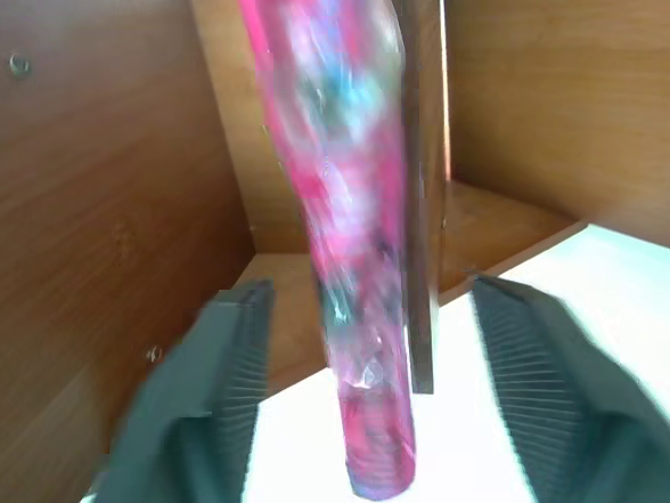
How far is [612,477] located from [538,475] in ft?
0.04

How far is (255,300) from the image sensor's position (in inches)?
3.47

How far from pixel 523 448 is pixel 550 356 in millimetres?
19

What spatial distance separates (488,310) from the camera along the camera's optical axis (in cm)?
9.8

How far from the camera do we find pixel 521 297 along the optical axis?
0.09 m

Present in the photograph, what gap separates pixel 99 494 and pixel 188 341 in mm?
25

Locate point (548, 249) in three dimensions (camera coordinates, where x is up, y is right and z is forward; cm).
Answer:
(0.2, 15.2, 32.2)

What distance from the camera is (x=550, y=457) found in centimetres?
7.3

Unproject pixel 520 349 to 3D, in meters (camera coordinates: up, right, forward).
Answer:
(-0.018, 0.034, 0.083)

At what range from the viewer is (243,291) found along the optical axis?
0.09 metres

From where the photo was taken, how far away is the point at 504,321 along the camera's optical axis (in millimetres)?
90

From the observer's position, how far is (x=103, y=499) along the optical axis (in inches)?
2.48

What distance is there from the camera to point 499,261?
0.29 metres

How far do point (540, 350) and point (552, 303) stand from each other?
0.037 ft

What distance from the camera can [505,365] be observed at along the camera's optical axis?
3.43 inches

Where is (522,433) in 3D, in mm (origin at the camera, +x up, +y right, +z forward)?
(-33, 34, 82)
